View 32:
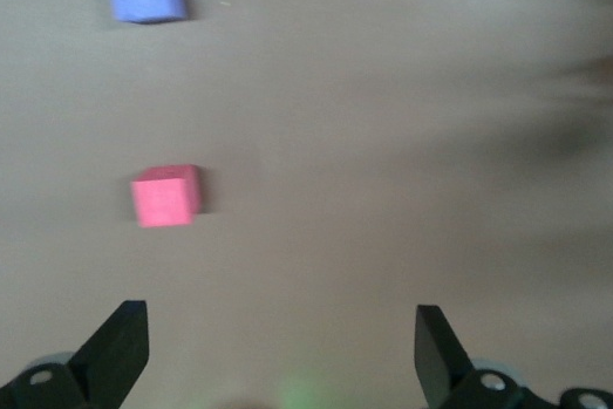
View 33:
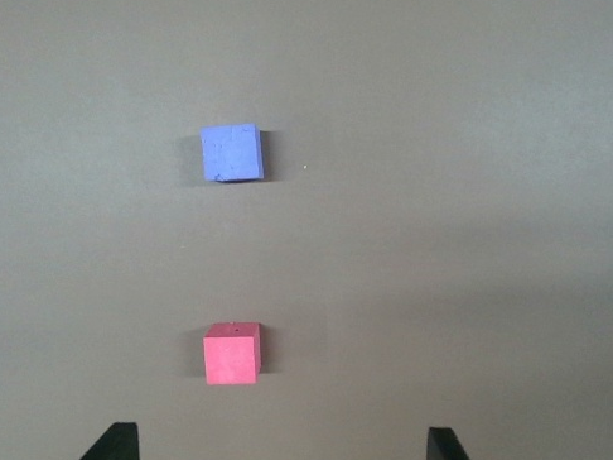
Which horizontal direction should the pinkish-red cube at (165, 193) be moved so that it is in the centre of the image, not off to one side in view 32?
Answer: right
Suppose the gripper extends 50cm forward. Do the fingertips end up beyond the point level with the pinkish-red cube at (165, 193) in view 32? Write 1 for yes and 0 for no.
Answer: 1
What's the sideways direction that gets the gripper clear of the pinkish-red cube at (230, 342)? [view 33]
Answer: right
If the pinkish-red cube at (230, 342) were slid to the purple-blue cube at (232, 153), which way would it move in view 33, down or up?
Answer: up
